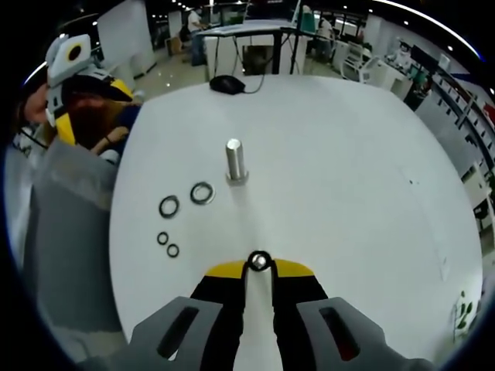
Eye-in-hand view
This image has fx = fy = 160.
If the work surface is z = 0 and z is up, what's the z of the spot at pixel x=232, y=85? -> Its height is 19 mm.
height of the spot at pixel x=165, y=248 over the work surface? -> It's 0 mm up.
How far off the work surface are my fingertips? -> The tips are 60 mm up.
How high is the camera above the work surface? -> The camera is at 199 mm.
